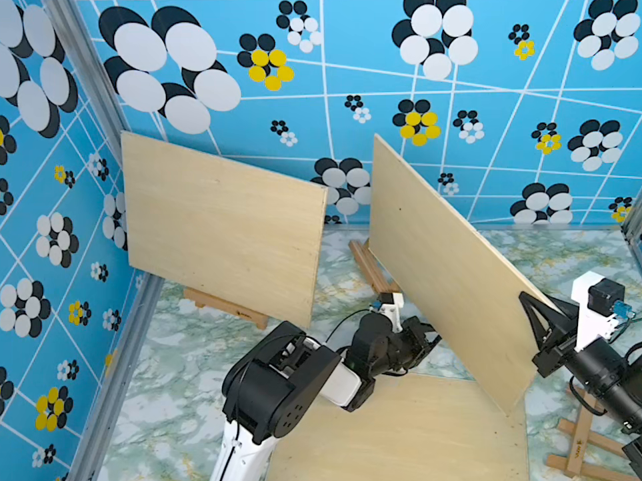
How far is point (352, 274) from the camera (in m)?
1.136
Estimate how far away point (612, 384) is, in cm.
57.5
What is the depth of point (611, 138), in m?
1.073
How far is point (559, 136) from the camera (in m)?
1.085
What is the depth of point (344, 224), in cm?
127.4
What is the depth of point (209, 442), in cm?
89.4
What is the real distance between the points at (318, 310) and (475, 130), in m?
0.522
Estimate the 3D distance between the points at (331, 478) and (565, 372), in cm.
50.3
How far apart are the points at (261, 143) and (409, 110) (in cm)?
33.5
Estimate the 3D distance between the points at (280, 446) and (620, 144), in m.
0.957
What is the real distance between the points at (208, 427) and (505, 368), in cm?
55.0
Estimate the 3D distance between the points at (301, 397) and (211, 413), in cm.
43.3
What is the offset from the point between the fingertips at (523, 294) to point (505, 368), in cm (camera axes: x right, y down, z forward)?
0.4, 12.0, 10.0
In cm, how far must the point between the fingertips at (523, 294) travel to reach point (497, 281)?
25.6
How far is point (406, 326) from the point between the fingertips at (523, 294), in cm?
28.8
